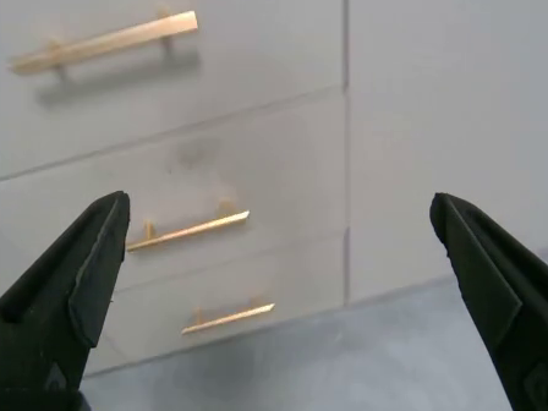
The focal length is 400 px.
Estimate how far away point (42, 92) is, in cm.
33.1
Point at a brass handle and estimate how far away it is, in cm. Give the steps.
Pixel: (64, 54)
Endpoints: (11, 67), (194, 19)
Apparent size = √((194 − 11)² + (67 − 19)²) = 189 px
True size ≈ 14.8 cm
Depth = focal length × true size / apparent size = 400 × 14.8 / 189 = 31.3 cm
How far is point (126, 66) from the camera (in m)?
0.330
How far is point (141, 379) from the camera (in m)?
0.793
